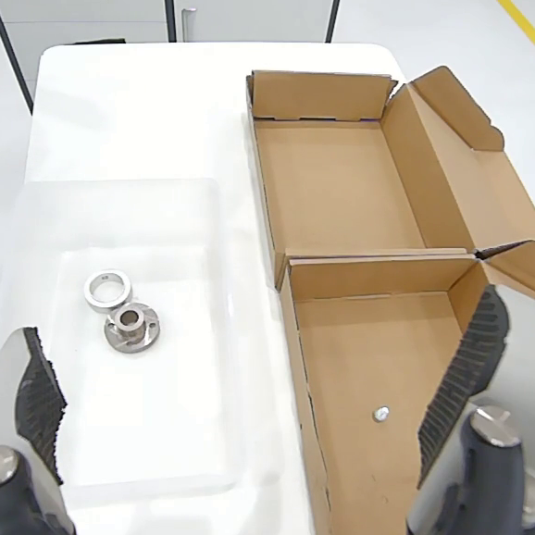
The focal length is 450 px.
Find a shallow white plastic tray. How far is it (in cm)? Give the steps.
Location: (150, 422)
Opposite edges: (96, 182), (127, 498)
Size in the image = sqrt((127 - 96)^2 + (498 - 182)^2) = 318 px
Real size ≈ 30.5 cm
Distance = focal length * real size / size in the image = 450 * 30.5 / 318 = 43.2 cm
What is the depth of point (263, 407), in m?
0.443
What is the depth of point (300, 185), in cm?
59.8
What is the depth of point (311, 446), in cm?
38.5
